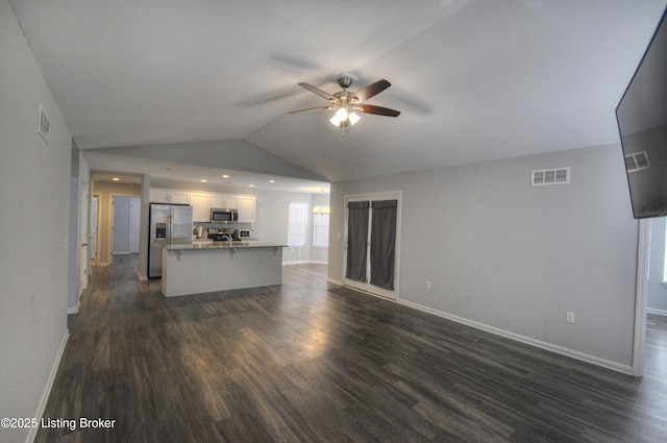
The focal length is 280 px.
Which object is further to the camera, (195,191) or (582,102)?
(195,191)

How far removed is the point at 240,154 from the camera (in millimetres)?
5461

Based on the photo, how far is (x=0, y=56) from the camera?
4.13 ft

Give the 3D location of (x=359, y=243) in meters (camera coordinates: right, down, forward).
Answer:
(0.57, 0.49, 6.30)

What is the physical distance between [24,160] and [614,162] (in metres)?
5.13

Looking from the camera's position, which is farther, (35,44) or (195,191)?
(195,191)

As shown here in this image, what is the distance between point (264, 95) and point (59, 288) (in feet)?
9.79

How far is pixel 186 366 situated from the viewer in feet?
9.21

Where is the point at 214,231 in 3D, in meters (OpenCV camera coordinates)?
(-3.45, 0.30, 8.15)

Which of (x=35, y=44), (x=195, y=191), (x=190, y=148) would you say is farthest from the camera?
(x=195, y=191)

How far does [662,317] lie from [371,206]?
5328mm

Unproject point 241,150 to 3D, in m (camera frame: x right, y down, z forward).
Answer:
(-1.79, -1.38, 5.47)

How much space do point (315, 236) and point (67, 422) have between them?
322 inches

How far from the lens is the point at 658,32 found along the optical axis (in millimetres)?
1051

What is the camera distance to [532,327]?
143 inches

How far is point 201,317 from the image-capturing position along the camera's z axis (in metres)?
4.20

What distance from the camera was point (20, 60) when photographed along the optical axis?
1515 millimetres

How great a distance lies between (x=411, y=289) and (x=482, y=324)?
4.26 ft

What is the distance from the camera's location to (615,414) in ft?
7.64

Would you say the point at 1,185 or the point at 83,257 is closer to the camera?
the point at 1,185

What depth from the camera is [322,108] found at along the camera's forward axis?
8.82 ft

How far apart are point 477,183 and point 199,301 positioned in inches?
197

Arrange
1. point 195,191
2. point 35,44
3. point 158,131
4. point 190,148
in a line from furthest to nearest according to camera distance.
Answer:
1. point 195,191
2. point 190,148
3. point 158,131
4. point 35,44
